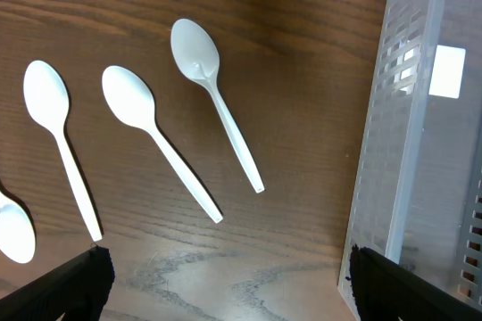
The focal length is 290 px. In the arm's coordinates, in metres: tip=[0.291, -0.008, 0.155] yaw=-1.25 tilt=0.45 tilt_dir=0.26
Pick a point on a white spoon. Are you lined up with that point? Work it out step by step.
White spoon: at (195, 52)
Where the gripper would land: (221, 198)
Error right in the picture ≈ -0.024 m
Error up in the picture ≈ 0.129 m
Picture right, in the arm's axes = (cos(yaw), sin(yaw)) = (cos(-1.25), sin(-1.25)) = (0.315, -0.949)
Picture up, in the arm's axes = (-sin(yaw), cos(yaw)) = (0.949, 0.315)
Move = error right × picture right + error up × picture up = -0.024 × (0.315, -0.949) + 0.129 × (0.949, 0.315) = (0.115, 0.063) m
New position = tip + move = (0.291, -0.008) + (0.115, 0.063) = (0.406, 0.055) m
Length of the move = √(0.115² + 0.063²) = 0.131 m
Lined up (within 0.02 m)? 0.131 ≥ 0.02, so no
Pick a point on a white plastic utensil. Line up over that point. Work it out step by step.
White plastic utensil: at (45, 96)
Where the gripper would land: (221, 198)
Error right in the picture ≈ -0.156 m
Error up in the picture ≈ 0.090 m
Picture right, in the arm's axes = (cos(yaw), sin(yaw)) = (cos(-1.25), sin(-1.25)) = (0.315, -0.949)
Picture up, in the arm's axes = (-sin(yaw), cos(yaw)) = (0.949, 0.315)
Move = error right × picture right + error up × picture up = -0.156 × (0.315, -0.949) + 0.090 × (0.949, 0.315) = (0.036, 0.176) m
New position = tip + move = (0.291, -0.008) + (0.036, 0.176) = (0.327, 0.168) m
Length of the move = √(0.036² + 0.176²) = 0.180 m
Lined up before the move (within 0.02 m)? 0.180 ≥ 0.02, so no
